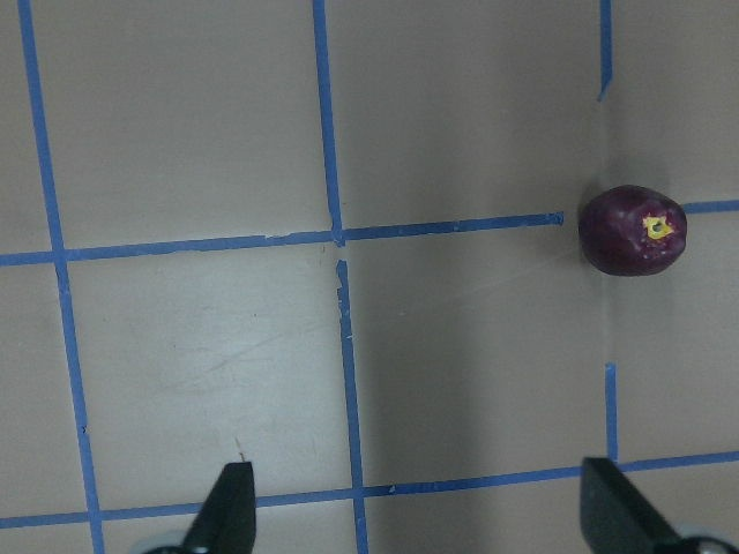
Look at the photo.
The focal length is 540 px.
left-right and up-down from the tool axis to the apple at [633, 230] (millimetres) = 181 to the right, 66 up
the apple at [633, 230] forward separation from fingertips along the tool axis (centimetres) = 25.1
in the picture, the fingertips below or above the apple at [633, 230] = below
